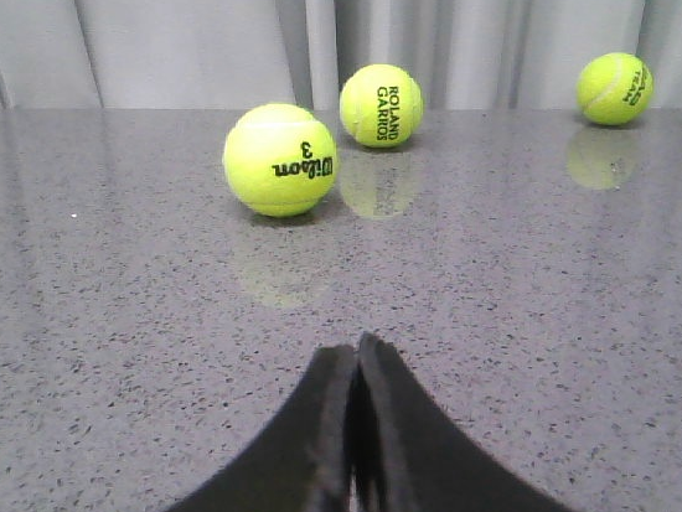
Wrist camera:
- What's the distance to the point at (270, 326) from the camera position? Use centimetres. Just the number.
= 27.2
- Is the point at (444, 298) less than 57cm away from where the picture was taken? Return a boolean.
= True
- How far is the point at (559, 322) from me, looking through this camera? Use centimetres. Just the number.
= 27.3
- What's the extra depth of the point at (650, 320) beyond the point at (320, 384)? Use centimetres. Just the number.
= 17.4
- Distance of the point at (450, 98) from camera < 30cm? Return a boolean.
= False
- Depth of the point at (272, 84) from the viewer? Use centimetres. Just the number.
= 62.8
